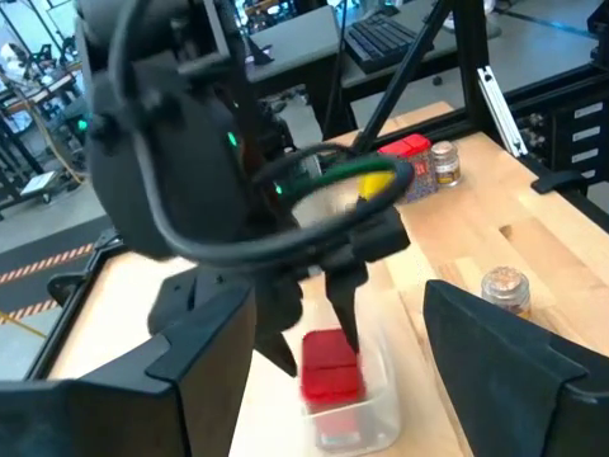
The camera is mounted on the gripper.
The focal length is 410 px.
**Question:** Distance, the box near (331, 368) to the surface at (165, 298) in centimeters? No need to be exact. Leave out the unit.
**Answer:** 14

**Question:** Please tell me the depth of the surface at (571, 279) as seen from the camera. [centimeters] No need to be exact. Leave out the unit.
**Answer:** 41

**Question:** What's the range from the camera to the box near (331, 368) in centimeters? No need to be exact. Leave out the unit.
**Answer:** 32

**Question:** The surface at (42, 292) is how far from the surface at (9, 296) in centimeters? No need to be exact. Leave out the unit.
**Answer:** 32

